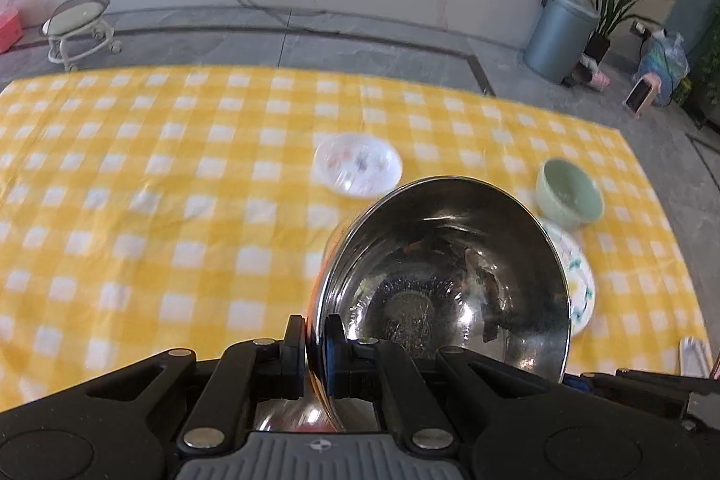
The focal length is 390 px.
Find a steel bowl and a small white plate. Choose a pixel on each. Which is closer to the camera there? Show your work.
Steel bowl: at (446, 261), depth ≈ 18.2 cm
Small white plate: at (357, 165), depth ≈ 42.8 cm
Comparison: 18.2 < 42.8
Answer: steel bowl
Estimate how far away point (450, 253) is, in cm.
18.1
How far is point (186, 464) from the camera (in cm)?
5.2
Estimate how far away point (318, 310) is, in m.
0.13
